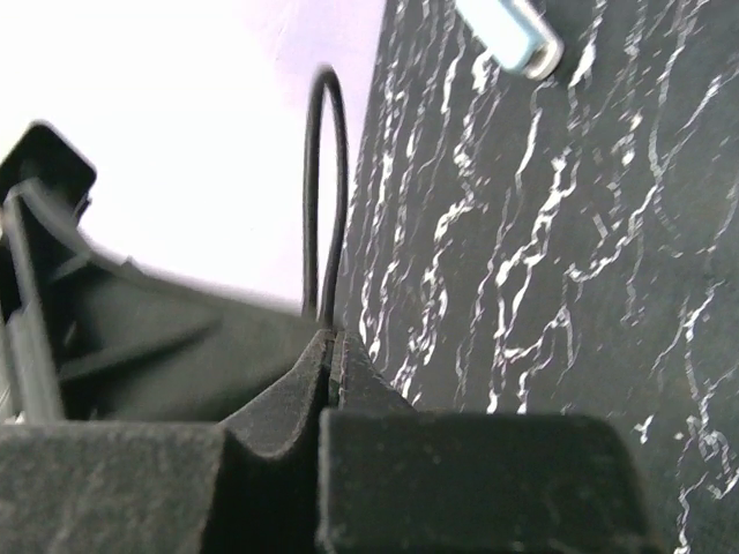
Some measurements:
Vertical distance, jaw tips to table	217 millimetres
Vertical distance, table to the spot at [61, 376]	290 millimetres
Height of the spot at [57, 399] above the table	290 millimetres
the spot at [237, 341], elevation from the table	242 millimetres
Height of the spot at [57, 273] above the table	297 millimetres
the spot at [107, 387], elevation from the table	278 millimetres
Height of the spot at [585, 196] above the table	0 millimetres
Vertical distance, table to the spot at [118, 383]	275 millimetres
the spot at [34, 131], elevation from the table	317 millimetres
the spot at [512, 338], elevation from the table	0 millimetres
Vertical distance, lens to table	273 millimetres
